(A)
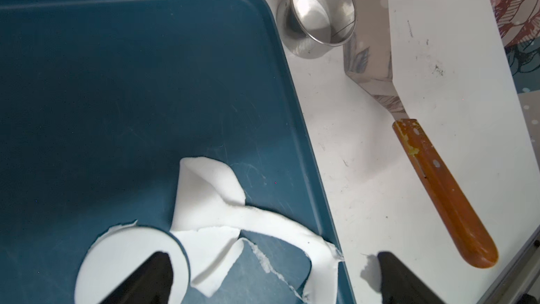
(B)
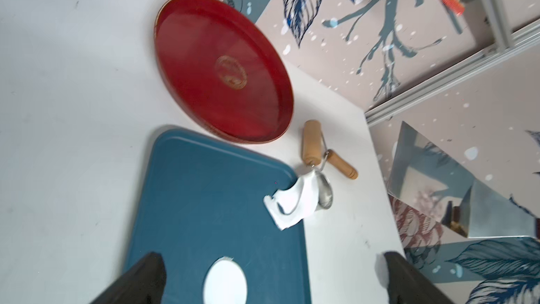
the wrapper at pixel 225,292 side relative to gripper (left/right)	left
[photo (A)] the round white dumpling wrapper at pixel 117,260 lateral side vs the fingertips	left
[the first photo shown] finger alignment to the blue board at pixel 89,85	left 12 cm, up 4 cm
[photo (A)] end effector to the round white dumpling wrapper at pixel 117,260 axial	4 cm
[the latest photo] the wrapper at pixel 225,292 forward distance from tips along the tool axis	11 cm
